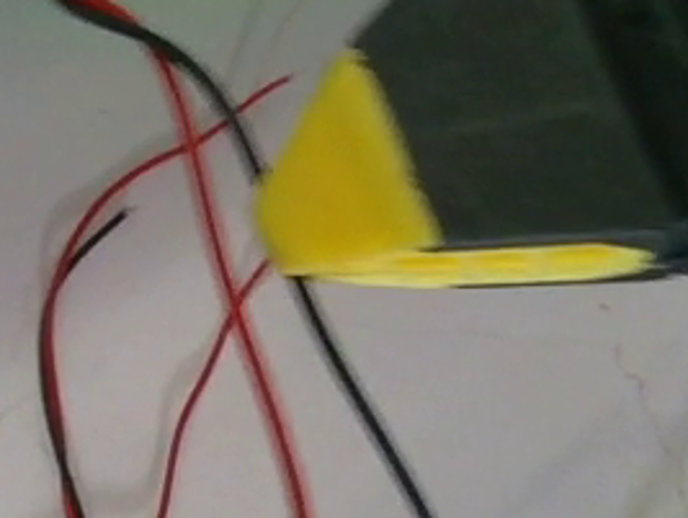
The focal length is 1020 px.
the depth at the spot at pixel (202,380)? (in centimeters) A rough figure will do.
The camera sees the spot at pixel (202,380) at a depth of 40 centimeters.
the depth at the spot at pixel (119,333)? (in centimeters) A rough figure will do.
The camera sees the spot at pixel (119,333) at a depth of 39 centimeters.
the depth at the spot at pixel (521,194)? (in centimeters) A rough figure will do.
The camera sees the spot at pixel (521,194) at a depth of 15 centimeters.
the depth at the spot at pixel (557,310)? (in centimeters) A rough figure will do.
The camera sees the spot at pixel (557,310) at a depth of 49 centimeters.
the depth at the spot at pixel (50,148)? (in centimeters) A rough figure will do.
The camera sees the spot at pixel (50,148) at a depth of 41 centimeters.
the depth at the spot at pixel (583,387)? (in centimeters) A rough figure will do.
The camera sees the spot at pixel (583,387) at a depth of 48 centimeters.
